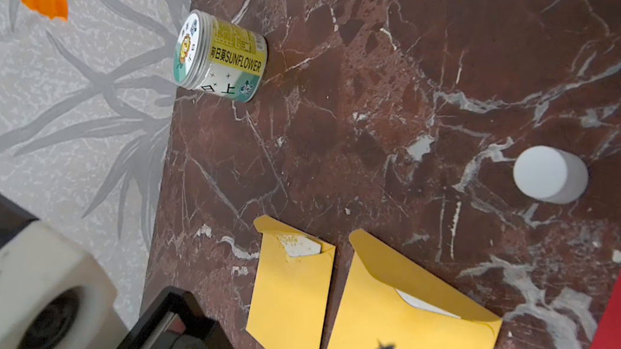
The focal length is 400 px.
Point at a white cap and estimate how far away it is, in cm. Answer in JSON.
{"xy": [550, 174], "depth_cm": 18.5}
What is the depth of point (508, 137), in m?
0.225
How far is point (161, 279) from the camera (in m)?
0.632
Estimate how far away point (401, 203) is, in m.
0.278
